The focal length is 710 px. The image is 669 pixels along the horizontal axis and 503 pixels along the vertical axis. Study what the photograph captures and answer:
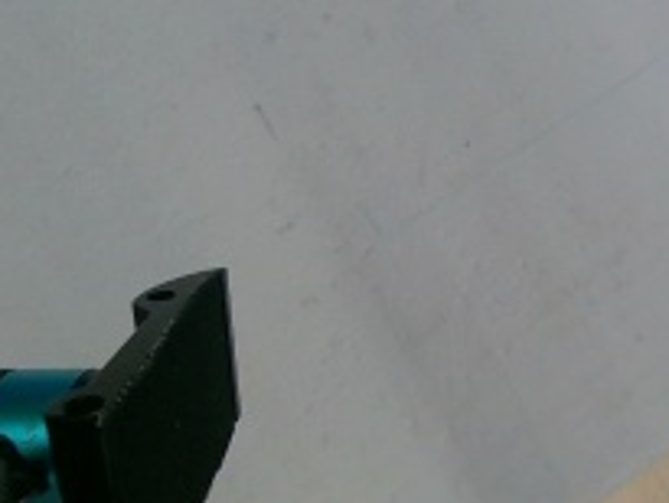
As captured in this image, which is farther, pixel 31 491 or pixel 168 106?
pixel 168 106

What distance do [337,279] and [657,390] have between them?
12.5 centimetres

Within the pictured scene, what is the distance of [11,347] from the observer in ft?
0.84

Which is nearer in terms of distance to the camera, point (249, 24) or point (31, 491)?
point (31, 491)

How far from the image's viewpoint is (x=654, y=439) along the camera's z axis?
0.25 meters

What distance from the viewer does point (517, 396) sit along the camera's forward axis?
251 mm

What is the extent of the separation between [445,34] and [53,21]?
0.468 ft

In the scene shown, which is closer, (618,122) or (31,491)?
(31,491)

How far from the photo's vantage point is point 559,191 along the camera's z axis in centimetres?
25.8

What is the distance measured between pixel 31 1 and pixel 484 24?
166 millimetres

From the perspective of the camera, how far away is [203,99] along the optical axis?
0.867ft

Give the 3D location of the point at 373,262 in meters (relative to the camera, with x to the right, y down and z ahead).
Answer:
(0.015, 0.004, 0.257)

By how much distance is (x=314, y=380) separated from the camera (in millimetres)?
253

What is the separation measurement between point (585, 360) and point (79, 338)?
18.1 centimetres

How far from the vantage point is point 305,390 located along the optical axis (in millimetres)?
253

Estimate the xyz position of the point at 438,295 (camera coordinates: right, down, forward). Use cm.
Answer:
(3.8, 1.6, 25.5)

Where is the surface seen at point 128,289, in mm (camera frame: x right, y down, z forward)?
(-71, 13, 258)

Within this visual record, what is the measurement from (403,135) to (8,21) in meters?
0.15

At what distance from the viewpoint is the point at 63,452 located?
68 mm

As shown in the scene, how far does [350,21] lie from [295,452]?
15.8 centimetres

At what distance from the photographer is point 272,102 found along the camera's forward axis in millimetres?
264
